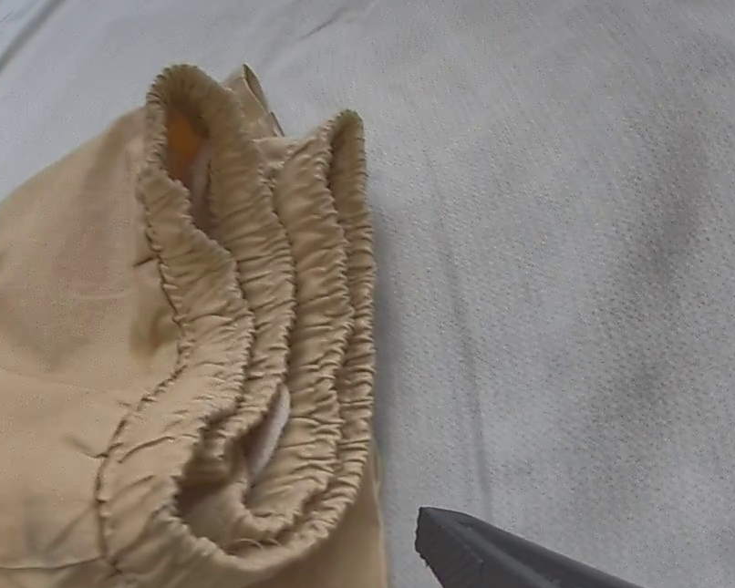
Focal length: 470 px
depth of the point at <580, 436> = 0.118 m.
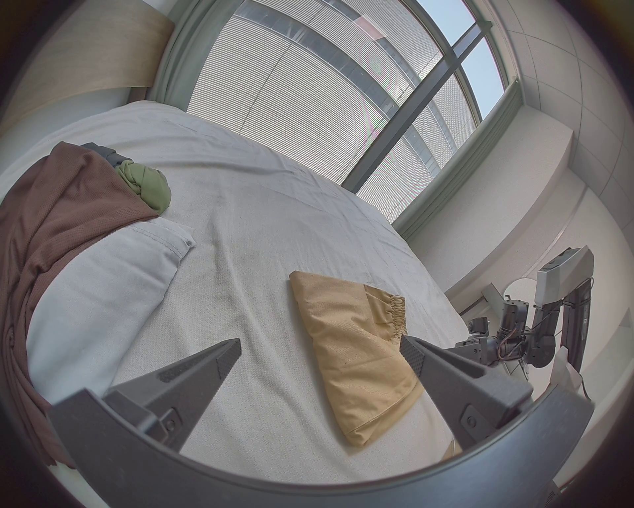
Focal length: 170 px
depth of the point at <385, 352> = 0.214 m.
